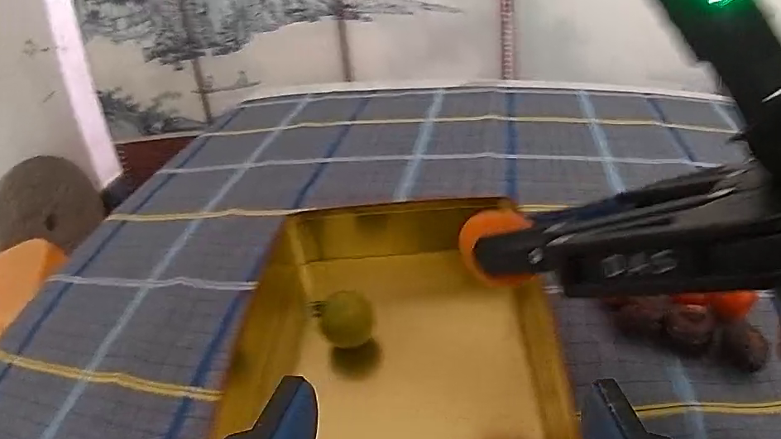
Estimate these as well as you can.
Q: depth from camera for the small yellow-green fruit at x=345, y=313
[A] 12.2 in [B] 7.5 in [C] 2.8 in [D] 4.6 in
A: A
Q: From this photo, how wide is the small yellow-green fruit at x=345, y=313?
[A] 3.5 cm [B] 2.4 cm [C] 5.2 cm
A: A
